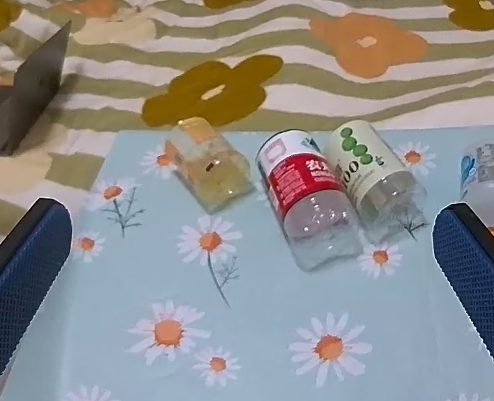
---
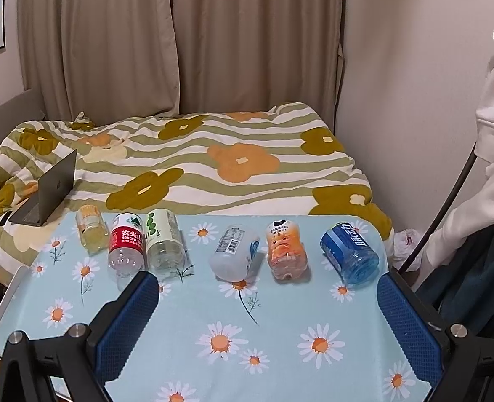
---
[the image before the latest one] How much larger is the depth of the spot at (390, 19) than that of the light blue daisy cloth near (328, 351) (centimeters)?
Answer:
69.0
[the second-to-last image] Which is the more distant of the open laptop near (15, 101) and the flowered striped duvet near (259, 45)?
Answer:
flowered striped duvet
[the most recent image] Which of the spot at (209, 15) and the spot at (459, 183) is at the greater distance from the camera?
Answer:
spot at (209, 15)
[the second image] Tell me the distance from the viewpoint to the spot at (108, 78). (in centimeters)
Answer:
137.9
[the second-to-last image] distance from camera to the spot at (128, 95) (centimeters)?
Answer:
92.7
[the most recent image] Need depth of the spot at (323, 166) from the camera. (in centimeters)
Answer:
97.2
